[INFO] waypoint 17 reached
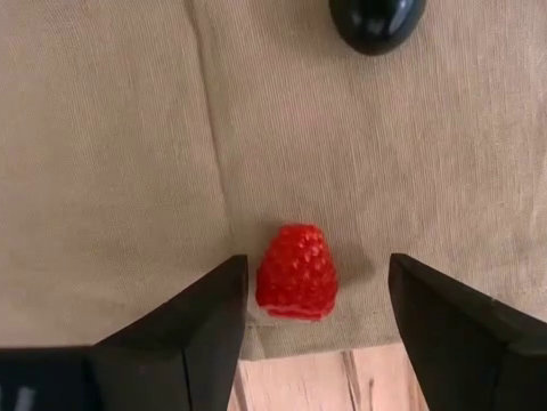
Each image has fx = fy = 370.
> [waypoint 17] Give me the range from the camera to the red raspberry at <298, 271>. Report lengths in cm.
10.3
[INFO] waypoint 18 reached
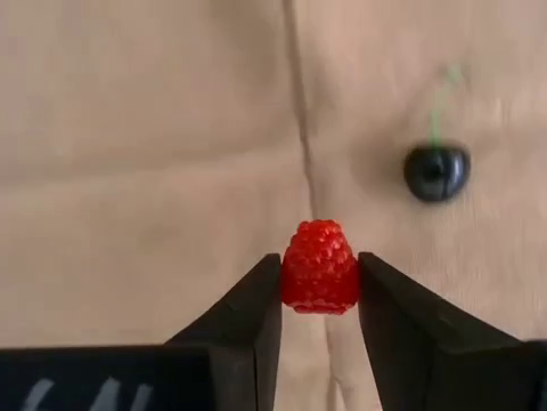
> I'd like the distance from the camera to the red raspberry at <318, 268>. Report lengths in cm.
9.7
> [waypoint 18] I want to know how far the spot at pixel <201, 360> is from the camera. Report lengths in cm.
3.6
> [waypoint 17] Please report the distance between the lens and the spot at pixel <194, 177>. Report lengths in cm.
11.5
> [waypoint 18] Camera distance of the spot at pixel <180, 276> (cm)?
16.6
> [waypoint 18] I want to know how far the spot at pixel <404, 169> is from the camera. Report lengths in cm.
13.9
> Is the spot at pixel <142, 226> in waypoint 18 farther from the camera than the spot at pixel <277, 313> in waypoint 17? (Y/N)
Y
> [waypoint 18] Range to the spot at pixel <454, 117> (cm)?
14.8
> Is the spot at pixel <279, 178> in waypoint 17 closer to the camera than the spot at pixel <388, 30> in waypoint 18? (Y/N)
Y
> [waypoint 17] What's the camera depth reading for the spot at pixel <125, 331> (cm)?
6.4
